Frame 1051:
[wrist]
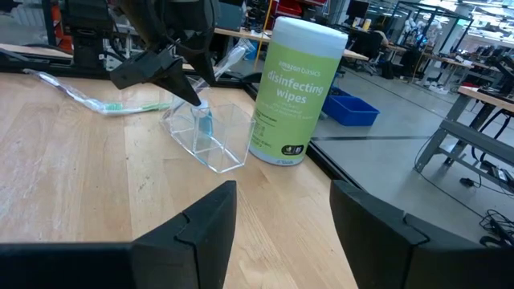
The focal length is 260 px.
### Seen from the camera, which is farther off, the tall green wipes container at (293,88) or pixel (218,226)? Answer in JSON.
{"estimate": "tall green wipes container at (293,88)"}

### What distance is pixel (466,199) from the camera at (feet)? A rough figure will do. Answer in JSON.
{"estimate_ft": 7}

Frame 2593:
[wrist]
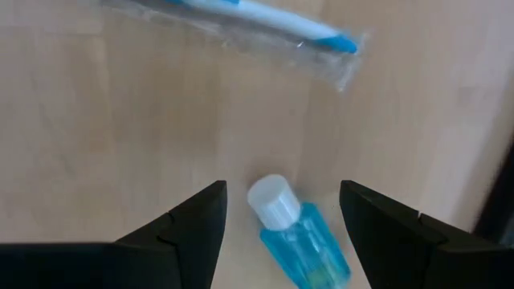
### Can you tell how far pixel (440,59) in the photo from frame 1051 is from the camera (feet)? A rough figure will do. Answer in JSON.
{"estimate_ft": 17}

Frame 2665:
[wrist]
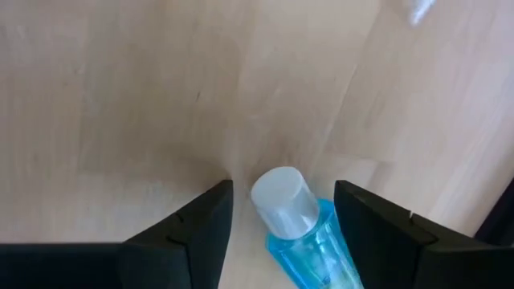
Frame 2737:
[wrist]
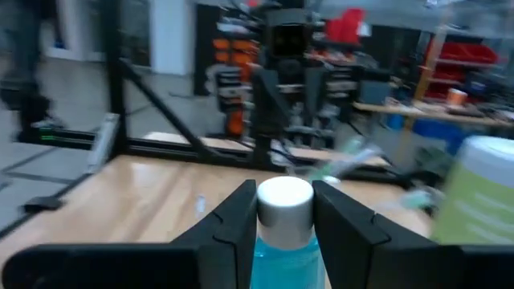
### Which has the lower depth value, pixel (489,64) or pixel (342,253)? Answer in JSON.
{"estimate": "pixel (342,253)"}

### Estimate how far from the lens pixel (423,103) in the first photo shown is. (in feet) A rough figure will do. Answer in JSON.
{"estimate_ft": 16}

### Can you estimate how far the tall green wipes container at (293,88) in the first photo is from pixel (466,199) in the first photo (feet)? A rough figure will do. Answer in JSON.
{"estimate_ft": 9}

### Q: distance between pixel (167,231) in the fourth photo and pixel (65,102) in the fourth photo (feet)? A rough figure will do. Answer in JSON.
{"estimate_ft": 14}

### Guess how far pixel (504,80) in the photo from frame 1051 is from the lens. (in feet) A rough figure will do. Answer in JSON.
{"estimate_ft": 7}

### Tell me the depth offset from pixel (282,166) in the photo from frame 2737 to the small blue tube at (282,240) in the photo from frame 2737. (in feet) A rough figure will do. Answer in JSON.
{"estimate_ft": -2}

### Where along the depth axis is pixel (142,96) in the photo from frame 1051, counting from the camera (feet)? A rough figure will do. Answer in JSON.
{"estimate_ft": 2}

